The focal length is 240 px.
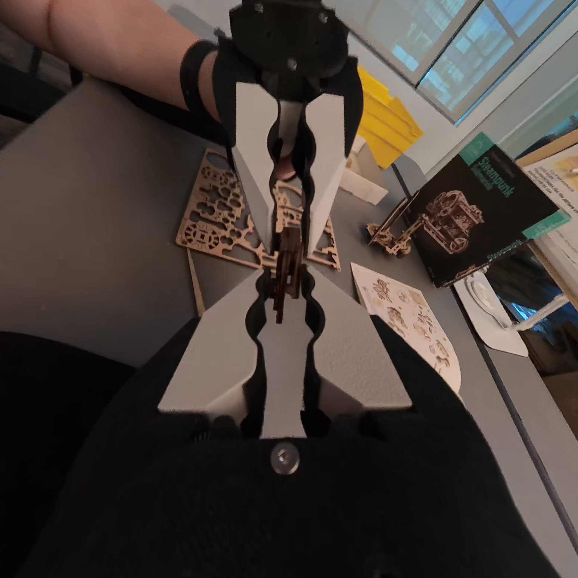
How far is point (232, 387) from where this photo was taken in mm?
68

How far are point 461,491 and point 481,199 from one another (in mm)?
447

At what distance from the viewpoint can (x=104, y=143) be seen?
22.8 centimetres

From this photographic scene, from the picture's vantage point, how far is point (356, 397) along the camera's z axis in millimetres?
66

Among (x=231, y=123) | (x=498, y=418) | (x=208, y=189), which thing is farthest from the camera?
(x=498, y=418)

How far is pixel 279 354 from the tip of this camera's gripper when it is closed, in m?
0.086

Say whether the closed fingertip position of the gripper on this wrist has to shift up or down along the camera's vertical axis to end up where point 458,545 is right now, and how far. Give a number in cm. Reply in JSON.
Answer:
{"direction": "down", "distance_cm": 5.5}

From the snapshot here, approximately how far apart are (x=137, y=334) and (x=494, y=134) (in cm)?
380.2

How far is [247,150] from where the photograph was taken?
139 millimetres

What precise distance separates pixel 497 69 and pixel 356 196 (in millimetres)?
3504

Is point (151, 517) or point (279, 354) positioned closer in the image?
point (151, 517)

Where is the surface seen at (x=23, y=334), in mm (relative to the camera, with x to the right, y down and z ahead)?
(-137, 24, 125)

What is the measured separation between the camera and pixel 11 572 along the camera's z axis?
0.087 m

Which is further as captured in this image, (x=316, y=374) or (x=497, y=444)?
(x=497, y=444)

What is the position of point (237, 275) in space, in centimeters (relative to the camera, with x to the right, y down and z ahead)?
(-4.8, -1.3, 22.6)

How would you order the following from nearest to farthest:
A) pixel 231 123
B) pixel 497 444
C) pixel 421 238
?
pixel 231 123
pixel 497 444
pixel 421 238

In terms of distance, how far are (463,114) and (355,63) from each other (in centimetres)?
371.1

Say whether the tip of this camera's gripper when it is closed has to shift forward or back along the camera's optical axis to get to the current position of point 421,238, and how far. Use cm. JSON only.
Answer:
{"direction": "forward", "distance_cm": 29.6}

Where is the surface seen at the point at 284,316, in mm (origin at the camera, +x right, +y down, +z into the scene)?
(-4, 26, 229)

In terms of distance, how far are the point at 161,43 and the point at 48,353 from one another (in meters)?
0.296

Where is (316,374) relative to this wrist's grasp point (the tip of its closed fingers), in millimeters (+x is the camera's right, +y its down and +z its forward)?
(10, 38, -81)

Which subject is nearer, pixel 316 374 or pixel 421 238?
pixel 316 374

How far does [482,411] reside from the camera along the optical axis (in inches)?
11.86

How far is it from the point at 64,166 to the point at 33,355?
0.164m

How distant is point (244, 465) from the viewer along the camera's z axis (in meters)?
0.049

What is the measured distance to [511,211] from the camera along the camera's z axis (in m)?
0.331

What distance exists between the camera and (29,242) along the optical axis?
0.158m
